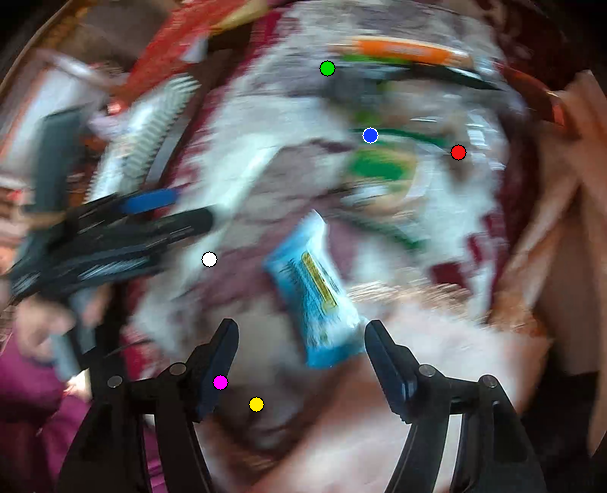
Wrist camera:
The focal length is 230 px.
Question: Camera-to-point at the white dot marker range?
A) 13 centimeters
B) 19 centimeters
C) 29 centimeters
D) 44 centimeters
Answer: B

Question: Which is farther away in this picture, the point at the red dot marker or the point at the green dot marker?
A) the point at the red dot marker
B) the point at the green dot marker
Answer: B

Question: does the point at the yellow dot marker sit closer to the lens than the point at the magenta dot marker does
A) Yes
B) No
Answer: B

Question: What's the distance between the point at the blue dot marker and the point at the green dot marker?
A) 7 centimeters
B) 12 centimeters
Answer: B

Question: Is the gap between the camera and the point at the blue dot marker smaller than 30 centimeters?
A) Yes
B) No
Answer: A

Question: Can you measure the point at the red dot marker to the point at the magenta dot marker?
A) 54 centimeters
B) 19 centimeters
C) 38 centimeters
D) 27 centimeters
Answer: B

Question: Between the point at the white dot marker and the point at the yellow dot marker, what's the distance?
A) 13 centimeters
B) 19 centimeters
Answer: A

